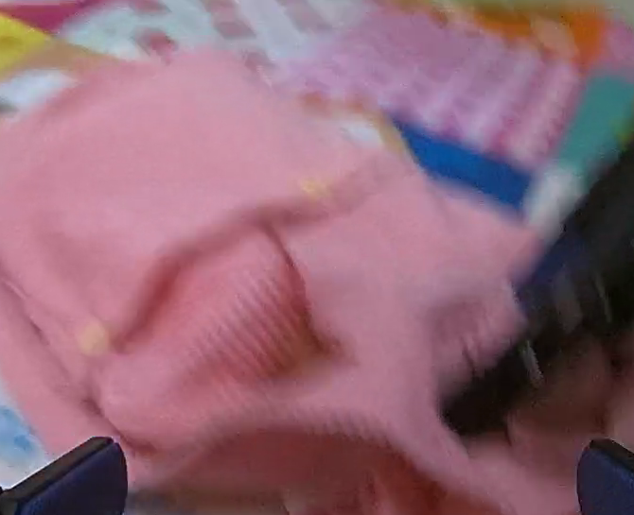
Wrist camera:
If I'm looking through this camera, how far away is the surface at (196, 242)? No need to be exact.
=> Approx. 22 centimetres
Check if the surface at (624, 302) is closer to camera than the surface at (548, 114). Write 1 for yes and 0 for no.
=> 1
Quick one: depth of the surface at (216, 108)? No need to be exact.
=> Approx. 28 centimetres
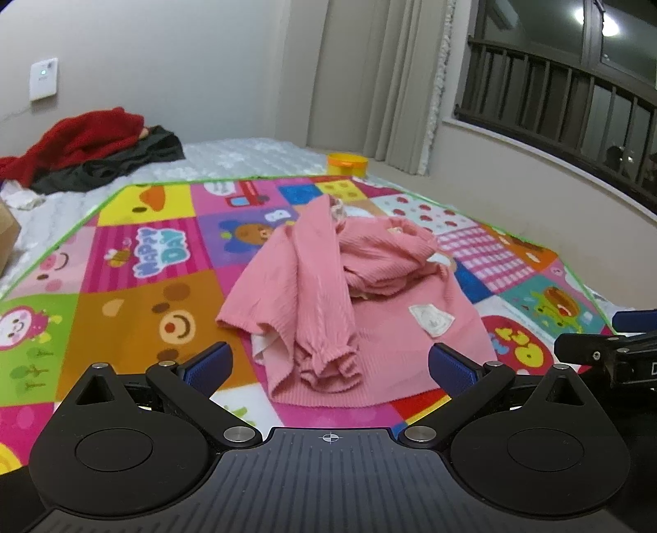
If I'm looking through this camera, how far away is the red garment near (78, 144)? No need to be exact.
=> Approx. 64 centimetres
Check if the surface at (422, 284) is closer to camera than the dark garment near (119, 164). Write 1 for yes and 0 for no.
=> 1
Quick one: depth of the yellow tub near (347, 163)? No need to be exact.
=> Approx. 81 centimetres
